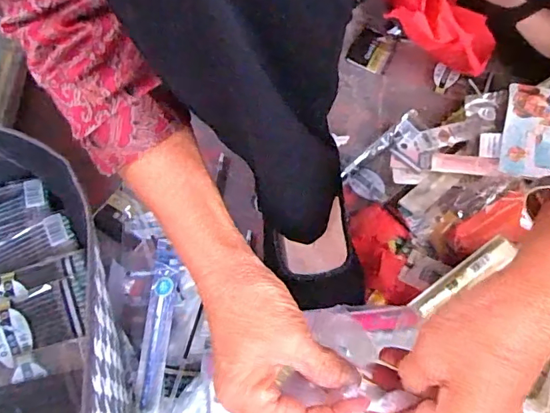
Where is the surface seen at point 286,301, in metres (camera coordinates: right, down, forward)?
(0.007, 0.054, 0.264)

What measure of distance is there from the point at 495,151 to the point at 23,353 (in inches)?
18.82

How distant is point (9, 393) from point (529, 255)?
36.9 centimetres

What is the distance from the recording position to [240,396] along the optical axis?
0.250 meters

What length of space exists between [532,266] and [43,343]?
354 millimetres

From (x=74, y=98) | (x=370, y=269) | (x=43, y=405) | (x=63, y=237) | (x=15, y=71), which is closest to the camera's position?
(x=74, y=98)

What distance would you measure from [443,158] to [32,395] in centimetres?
44.2

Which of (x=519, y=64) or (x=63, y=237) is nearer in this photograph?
(x=63, y=237)

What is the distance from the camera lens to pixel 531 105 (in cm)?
48.2

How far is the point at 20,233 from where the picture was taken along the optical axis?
41.7 centimetres

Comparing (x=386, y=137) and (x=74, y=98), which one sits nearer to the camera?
(x=74, y=98)

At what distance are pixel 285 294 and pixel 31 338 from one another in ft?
0.763

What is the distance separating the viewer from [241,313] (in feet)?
0.841

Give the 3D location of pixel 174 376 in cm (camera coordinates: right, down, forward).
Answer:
(-8.9, 15.1, 41.5)

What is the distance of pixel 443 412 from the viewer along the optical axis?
0.240m

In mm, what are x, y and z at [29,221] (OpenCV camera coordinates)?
(-221, 14, 421)

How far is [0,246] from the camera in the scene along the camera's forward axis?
41.2 centimetres

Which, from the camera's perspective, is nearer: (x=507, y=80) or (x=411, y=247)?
(x=411, y=247)

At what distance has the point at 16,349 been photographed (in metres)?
0.372

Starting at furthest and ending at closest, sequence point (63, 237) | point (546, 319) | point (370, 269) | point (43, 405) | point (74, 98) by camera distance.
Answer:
point (370, 269) → point (63, 237) → point (43, 405) → point (74, 98) → point (546, 319)

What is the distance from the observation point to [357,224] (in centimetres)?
48.6

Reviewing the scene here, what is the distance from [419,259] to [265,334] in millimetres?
254

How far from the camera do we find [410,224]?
47.7 cm
